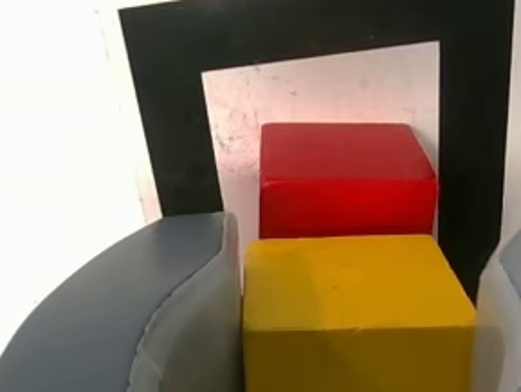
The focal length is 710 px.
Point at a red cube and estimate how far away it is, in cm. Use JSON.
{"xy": [347, 179], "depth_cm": 15.7}
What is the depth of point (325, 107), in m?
0.187
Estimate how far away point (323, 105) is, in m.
0.187
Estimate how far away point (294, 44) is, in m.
0.179
